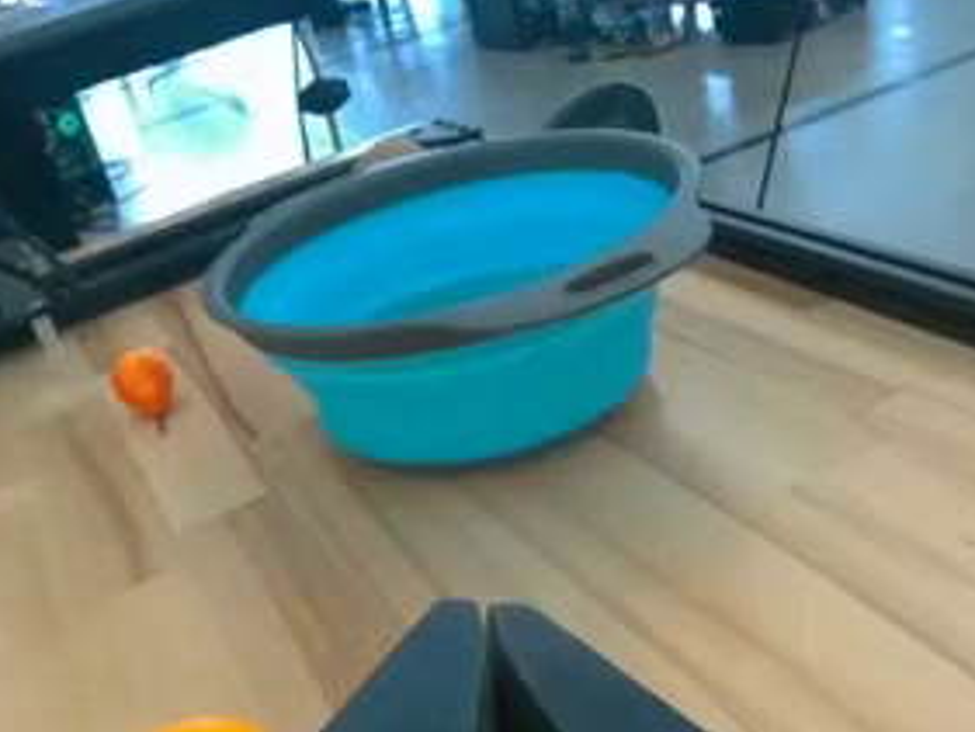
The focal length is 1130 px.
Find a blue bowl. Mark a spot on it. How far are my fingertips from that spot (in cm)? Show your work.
Where the fingertips would meet: pixel (504, 643), depth: about 10.9 cm
Blue bowl: pixel (407, 248), depth: about 51.7 cm
Forward = object depth - fingertip depth = 51.7 - 10.9 = 40.8 cm
Right of the fingertips: about -0.5 cm
Down from the fingertips: about -11.2 cm
Straight-line distance = sqrt(forward^2 + right^2 + down^2) = sqrt(40.8^2 + (-0.5)^2 + (-11.2)^2) = 42.3 cm
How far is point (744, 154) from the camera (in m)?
3.294
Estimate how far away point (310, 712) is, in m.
0.341
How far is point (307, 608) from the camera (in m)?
0.387
